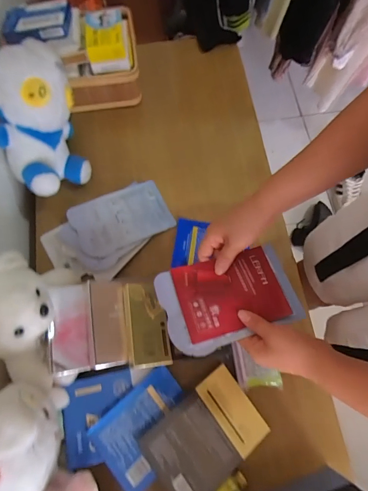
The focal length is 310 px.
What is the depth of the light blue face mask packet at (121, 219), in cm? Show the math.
Opposite edges: (77, 237), (165, 203)
Physical span ≈ 19.2 cm
Apparent span = √((165 - 77)² + (237 - 203)²) = 94 px
Depth = focal length × physical span / apparent span = 310 × 19.2 / 94 = 63.3 cm
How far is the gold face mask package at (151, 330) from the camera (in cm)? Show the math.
Opposite edges: (143, 283), (150, 368)
Physical span ≈ 13.8 cm
Apparent span = √((150 - 143)² + (368 - 283)²) = 85 px
Depth = focal length × physical span / apparent span = 310 × 13.8 / 85 = 50.3 cm
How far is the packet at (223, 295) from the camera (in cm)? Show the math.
Opposite edges: (180, 307), (278, 280)
Physical span ≈ 14.6 cm
Apparent span = √((278 - 180)² + (307 - 280)²) = 102 px
Depth = focal length × physical span / apparent span = 310 × 14.6 / 102 = 44.4 cm
